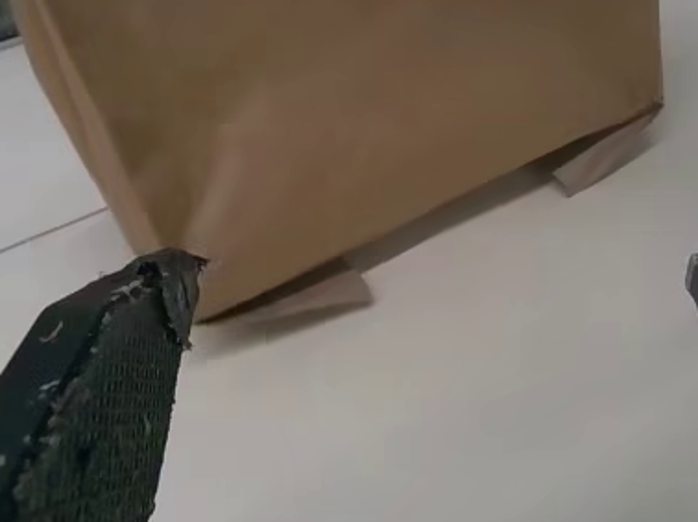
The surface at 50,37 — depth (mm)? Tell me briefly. It's 189 millimetres away.
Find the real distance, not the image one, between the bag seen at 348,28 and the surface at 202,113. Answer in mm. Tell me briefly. They're about 51 millimetres apart.
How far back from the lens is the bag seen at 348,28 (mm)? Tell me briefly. The camera is 216 millimetres from the bag seen at 348,28.
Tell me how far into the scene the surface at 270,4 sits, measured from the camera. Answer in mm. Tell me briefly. I'd estimate 204 millimetres.
